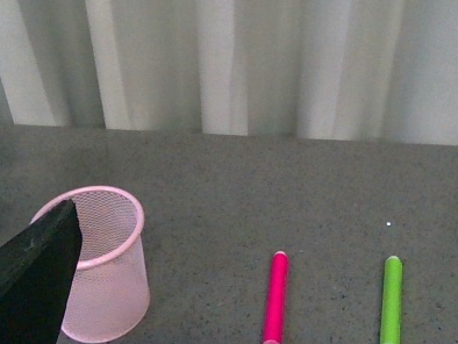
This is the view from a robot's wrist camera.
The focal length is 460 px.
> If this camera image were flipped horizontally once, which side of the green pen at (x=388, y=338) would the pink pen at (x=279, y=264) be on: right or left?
right
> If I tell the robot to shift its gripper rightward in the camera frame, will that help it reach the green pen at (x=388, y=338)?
yes
